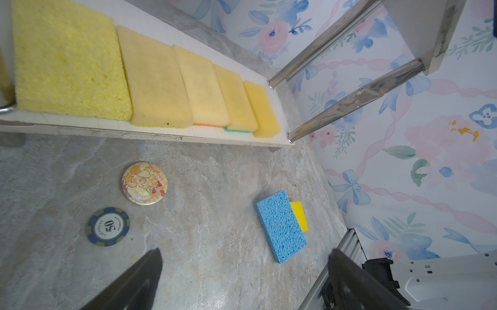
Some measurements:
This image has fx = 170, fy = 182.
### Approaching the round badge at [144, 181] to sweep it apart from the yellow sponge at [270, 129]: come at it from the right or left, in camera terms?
right

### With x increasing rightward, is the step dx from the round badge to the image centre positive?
yes

